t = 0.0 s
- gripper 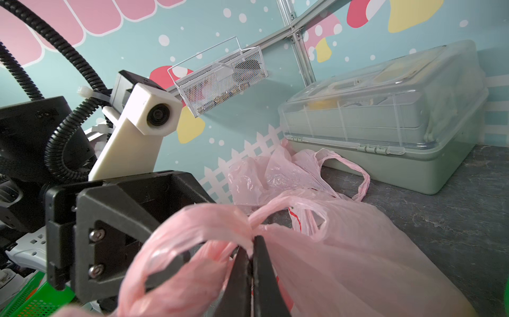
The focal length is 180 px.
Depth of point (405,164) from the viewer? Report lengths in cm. 34.0 cm
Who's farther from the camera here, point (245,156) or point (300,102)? Point (245,156)
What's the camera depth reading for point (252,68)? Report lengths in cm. 51.6 cm
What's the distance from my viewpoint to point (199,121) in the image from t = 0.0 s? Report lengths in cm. 62.7 cm
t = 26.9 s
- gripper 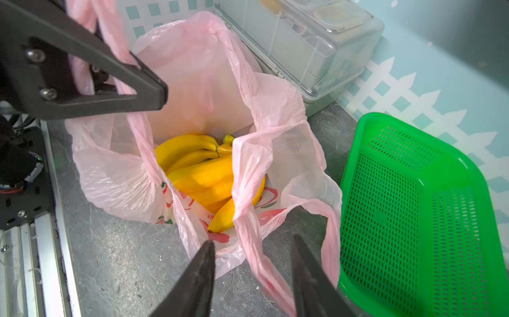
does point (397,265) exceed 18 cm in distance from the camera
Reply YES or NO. YES
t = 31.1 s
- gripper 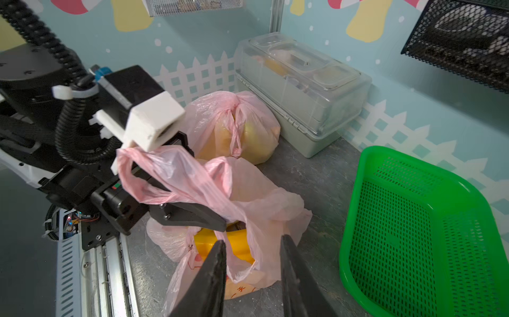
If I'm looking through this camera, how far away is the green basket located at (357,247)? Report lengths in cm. 42.0 cm
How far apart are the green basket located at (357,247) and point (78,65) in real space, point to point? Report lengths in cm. 55.0 cm
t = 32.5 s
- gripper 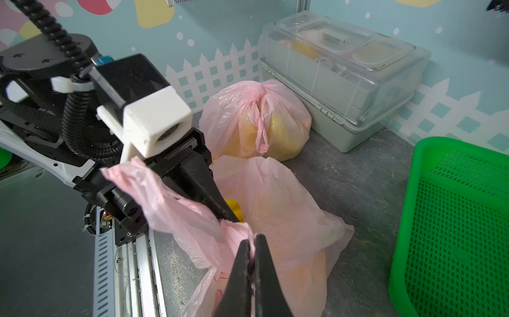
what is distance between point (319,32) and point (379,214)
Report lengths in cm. 46.6 cm
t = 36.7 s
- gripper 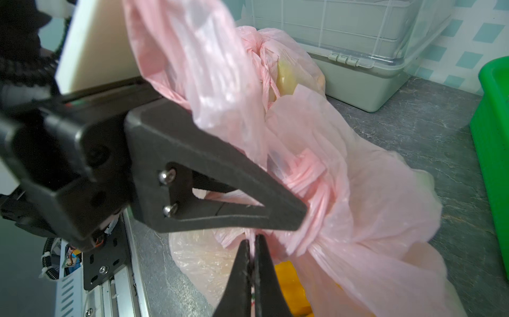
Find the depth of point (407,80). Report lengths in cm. 42.7 cm
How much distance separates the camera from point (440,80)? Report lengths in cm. 44.6 cm
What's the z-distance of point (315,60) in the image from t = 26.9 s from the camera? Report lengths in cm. 35.6 cm
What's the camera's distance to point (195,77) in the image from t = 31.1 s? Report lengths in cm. 71.4 cm
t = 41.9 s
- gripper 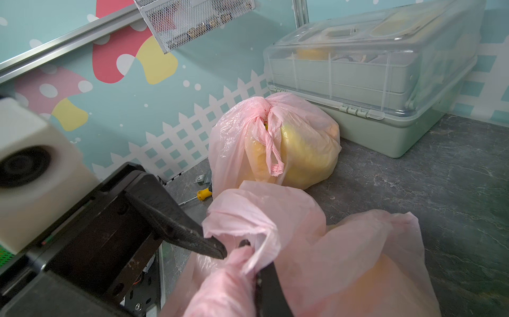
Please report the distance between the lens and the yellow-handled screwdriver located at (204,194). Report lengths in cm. 48.6 cm
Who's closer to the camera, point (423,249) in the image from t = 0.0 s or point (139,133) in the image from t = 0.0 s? Point (139,133) in the image from t = 0.0 s
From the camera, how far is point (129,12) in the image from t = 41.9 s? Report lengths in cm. 43.0 cm
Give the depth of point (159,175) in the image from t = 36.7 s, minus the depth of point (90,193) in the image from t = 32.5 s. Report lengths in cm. -27.8 cm
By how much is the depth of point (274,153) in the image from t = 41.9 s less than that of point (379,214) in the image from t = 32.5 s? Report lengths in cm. 13.7 cm
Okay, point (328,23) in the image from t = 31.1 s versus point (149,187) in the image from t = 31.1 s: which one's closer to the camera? Point (149,187) in the image from t = 31.1 s
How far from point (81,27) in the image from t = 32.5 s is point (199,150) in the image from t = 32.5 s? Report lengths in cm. 52.2 cm
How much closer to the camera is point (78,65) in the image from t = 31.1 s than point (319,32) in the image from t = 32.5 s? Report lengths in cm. 36.2 cm
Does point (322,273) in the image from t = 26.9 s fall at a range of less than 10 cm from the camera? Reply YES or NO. YES
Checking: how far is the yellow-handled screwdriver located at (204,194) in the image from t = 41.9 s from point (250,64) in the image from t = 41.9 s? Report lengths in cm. 45.8 cm
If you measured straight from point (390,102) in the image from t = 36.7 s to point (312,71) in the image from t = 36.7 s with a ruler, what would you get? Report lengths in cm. 21.3 cm
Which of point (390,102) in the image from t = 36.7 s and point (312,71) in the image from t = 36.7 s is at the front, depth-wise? Point (312,71) in the image from t = 36.7 s
